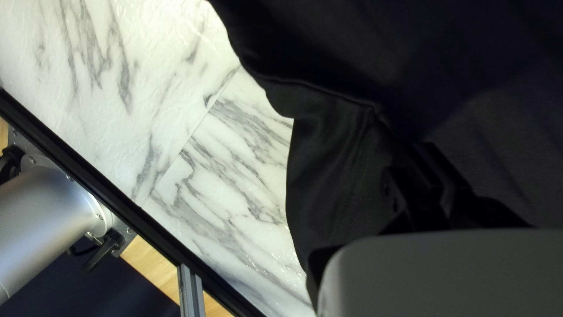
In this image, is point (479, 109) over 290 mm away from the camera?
nope
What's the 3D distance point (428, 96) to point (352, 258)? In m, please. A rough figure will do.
Looks like 0.12 m.
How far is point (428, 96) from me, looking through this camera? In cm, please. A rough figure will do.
16 cm or so.
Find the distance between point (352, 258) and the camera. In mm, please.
Maybe 73 mm.
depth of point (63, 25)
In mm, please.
237 mm from the camera.
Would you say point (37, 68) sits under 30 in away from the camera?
yep
